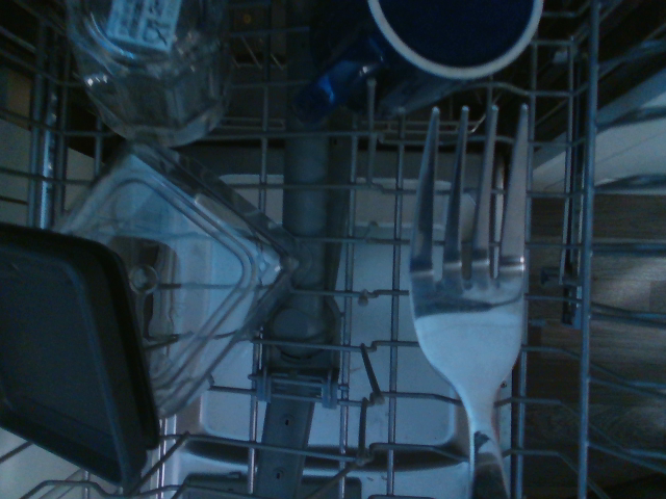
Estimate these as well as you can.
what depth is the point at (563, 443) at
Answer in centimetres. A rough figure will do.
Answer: around 110 centimetres
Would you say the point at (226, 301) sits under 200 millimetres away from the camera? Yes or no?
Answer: no
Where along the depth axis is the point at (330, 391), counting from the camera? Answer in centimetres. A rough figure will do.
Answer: around 37 centimetres
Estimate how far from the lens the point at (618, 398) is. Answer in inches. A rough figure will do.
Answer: around 42 inches
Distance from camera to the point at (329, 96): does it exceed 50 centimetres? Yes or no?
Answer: no
